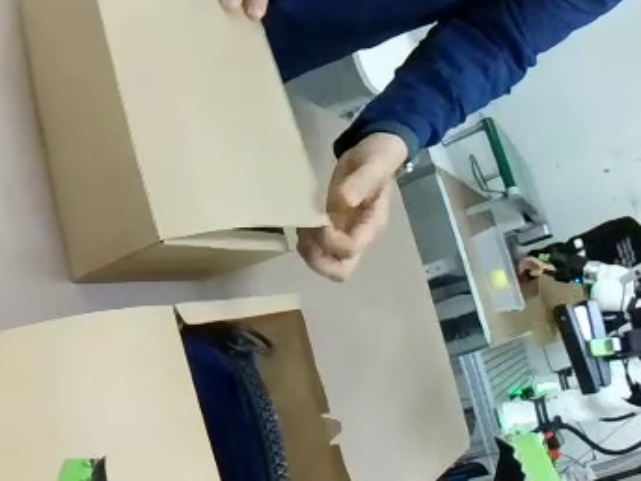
**Question:** The spot at (x=105, y=394) is how far from the camera? (in centimetres) Format: JSON
**Answer:** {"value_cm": 35}

**Question:** The spot at (x=34, y=407) is how far from the camera? (in centimetres) Format: JSON
**Answer:** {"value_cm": 31}

**Question:** The spot at (x=88, y=336) is how far from the camera? (in centimetres) Format: JSON
**Answer:** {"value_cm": 35}

**Question:** The spot at (x=354, y=286) is how far from the camera? (in centimetres) Format: JSON
**Answer:** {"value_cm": 91}

**Question:** The spot at (x=38, y=150) is how far from the camera? (in centimetres) Format: JSON
**Answer:** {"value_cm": 47}

